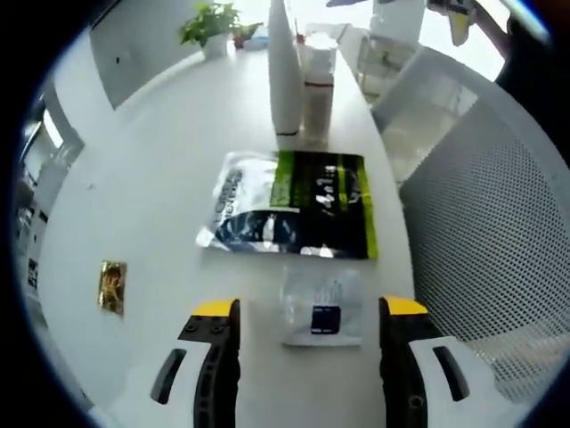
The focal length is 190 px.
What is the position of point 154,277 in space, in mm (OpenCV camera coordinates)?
(-145, 56, 136)

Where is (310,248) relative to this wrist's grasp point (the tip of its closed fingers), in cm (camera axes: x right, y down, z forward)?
(0.8, -2.8, 2.7)

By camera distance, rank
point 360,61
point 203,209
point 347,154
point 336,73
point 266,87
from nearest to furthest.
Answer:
point 203,209 → point 347,154 → point 266,87 → point 336,73 → point 360,61

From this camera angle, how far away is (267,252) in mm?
151

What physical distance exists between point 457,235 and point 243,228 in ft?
0.639

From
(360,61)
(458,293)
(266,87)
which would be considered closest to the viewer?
(458,293)

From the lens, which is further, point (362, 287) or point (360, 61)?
point (360, 61)

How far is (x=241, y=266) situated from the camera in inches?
5.75

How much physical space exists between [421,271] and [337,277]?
90 millimetres

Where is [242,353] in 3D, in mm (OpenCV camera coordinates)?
(-46, 101, 112)

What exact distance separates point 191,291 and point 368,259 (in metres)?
0.153

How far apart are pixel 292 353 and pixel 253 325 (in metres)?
0.036

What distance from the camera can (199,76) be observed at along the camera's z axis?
419 millimetres

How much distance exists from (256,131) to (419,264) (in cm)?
25.2

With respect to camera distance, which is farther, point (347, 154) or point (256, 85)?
point (256, 85)

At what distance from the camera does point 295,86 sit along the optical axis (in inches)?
5.12

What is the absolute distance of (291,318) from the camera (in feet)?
0.418

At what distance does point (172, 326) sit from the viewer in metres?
0.116

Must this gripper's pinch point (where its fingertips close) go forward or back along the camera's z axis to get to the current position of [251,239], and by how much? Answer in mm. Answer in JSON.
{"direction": "forward", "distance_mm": 30}

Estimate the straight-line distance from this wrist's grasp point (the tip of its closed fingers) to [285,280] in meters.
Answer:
0.021

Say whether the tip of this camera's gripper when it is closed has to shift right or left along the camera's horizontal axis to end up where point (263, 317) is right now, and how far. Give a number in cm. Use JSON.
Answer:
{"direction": "left", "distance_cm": 2.8}

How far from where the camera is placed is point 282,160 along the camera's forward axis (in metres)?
0.196

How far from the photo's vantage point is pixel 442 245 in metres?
0.145

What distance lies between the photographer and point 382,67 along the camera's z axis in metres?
1.349

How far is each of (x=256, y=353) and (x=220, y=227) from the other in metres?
0.111

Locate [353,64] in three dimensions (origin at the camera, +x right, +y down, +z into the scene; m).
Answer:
(0.518, -1.614, 1.428)

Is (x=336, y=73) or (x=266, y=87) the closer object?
(x=266, y=87)
